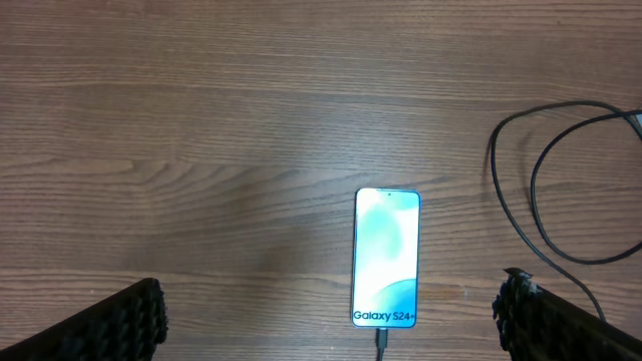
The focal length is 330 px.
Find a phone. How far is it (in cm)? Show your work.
Location: (388, 207)
Opposite edges: (383, 327), (388, 189)
Size in the image = √((388 - 383)² + (327 - 189)²) = 138 px
Physical size ≈ 15.7 cm
Distance from the camera = focal length × physical size / size in the image = 330 × 15.7 / 138 = 37.5 cm
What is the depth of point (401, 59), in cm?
39.4
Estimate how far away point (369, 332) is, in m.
0.38
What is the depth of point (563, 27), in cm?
41.3
